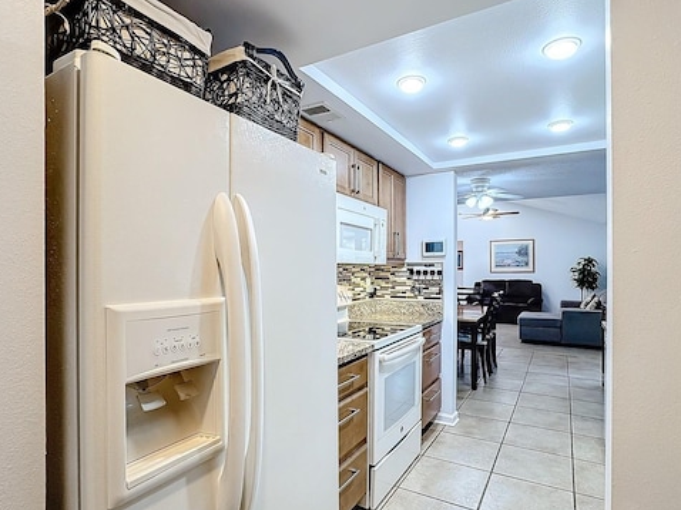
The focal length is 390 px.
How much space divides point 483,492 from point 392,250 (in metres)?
1.88

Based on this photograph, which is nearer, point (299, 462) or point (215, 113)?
point (215, 113)

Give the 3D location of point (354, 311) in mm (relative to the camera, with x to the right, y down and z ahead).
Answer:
(120, 509, 3477)

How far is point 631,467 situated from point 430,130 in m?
2.36

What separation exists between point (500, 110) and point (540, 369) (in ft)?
13.1

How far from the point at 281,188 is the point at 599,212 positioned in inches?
317

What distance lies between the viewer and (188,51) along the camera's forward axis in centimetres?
110

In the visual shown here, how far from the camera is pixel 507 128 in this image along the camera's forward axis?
2826 mm

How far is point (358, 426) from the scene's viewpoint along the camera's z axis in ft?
6.57

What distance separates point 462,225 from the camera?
32.6ft

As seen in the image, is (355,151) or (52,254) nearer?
(52,254)

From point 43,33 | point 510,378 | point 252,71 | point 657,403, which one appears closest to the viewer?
point 43,33

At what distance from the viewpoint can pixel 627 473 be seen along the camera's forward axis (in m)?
0.96

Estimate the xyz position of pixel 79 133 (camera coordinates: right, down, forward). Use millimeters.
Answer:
(-535, -248, 810)

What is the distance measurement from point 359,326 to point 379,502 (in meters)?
1.18

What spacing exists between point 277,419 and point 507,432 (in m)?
2.71

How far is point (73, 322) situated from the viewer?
2.67 ft

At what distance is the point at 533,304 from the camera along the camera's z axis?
8892 mm

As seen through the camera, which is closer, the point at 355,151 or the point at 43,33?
the point at 43,33

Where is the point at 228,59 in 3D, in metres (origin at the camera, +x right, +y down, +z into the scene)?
(-0.34, -0.60, 1.22)

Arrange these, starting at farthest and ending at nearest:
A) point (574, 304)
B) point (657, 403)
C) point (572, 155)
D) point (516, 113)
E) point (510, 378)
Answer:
point (574, 304), point (510, 378), point (572, 155), point (516, 113), point (657, 403)

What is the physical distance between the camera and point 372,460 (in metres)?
2.12

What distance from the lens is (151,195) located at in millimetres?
874
